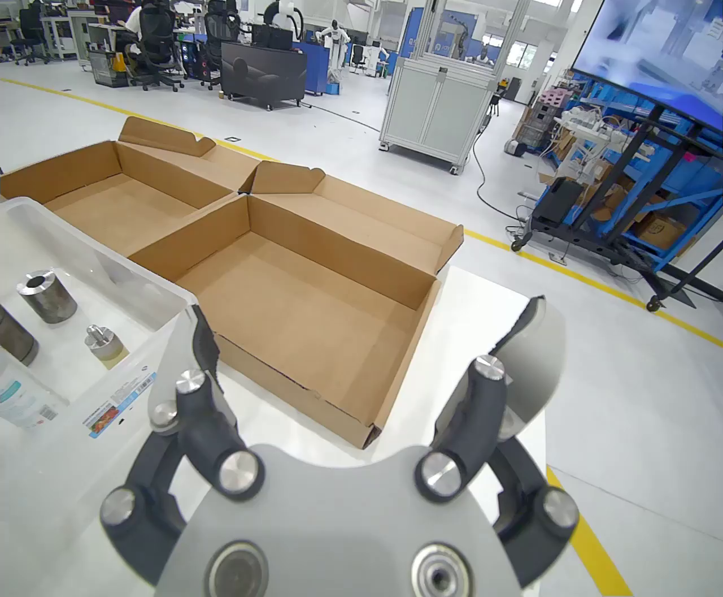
> what is distance of the stud @ (105,341) to the camera
Reply in plain English.
The camera is 25.3cm from the stud @ (105,341).
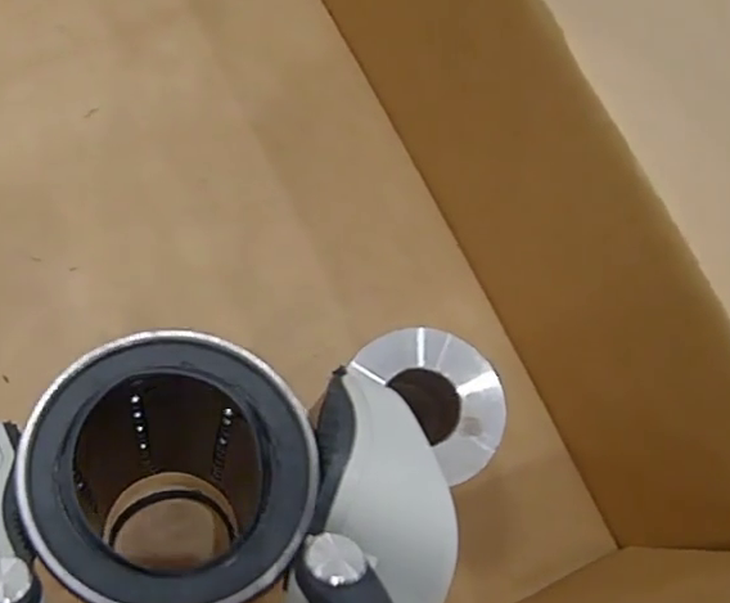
> what is distance of the black bearing sleeve @ (288,471) to the camera
Reply in plain English.
The camera is 10.3cm from the black bearing sleeve @ (288,471).
